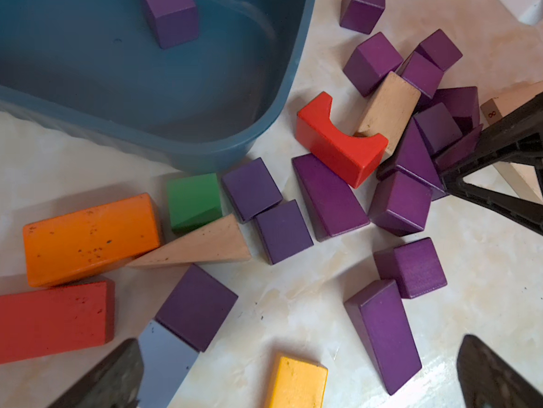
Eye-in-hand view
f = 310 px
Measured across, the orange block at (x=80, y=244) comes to 3.1 cm.
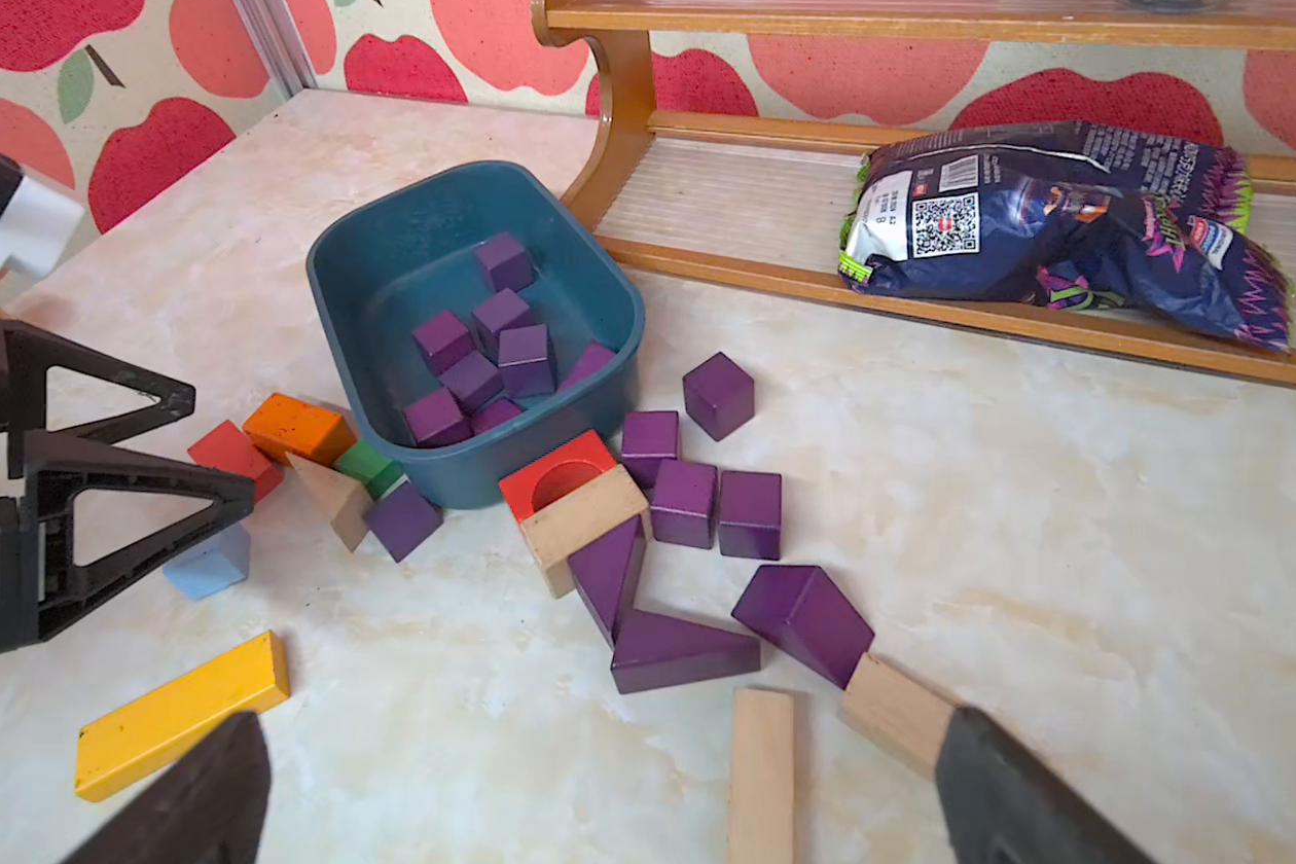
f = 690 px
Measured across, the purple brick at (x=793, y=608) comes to 3.5 cm.
